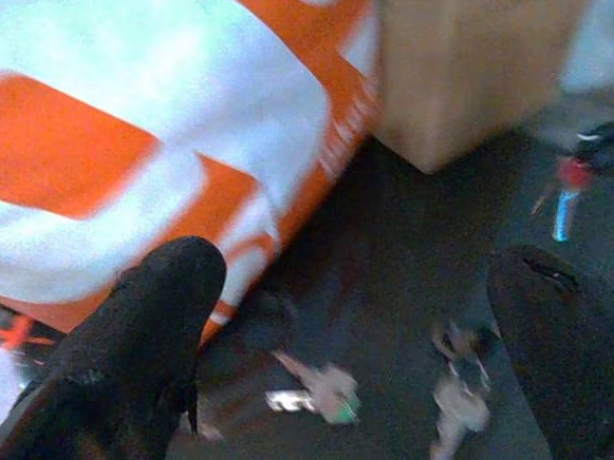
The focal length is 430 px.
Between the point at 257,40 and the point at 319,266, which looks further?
the point at 319,266

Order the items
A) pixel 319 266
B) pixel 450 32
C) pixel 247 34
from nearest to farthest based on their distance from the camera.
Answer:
pixel 247 34 → pixel 450 32 → pixel 319 266

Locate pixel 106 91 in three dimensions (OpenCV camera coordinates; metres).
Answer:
(-0.073, -0.050, 0.158)

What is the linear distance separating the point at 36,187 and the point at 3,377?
166 millimetres

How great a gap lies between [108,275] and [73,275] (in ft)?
0.044

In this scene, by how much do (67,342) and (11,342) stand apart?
0.860ft

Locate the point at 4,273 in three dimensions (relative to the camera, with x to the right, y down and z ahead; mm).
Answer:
(-119, 17, 173)

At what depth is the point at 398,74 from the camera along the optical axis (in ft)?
0.969

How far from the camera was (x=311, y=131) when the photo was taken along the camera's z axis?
244 millimetres

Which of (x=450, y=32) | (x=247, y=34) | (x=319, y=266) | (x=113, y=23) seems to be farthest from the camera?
(x=319, y=266)

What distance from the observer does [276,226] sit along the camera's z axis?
258 millimetres

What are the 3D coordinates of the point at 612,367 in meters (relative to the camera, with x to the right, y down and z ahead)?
(0.045, 0.020, 0.062)

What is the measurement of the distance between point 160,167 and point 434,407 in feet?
0.631

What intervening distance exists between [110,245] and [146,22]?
8.9cm

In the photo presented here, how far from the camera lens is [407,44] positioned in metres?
0.274

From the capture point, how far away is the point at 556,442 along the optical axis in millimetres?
73

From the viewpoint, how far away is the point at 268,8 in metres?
0.187

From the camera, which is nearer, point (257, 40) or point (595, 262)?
point (257, 40)

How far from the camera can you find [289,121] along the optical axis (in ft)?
0.739

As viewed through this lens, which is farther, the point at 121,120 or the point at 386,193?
the point at 386,193

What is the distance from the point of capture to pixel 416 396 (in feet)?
0.798

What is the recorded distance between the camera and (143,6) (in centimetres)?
15.4

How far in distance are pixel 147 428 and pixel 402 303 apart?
0.757 ft
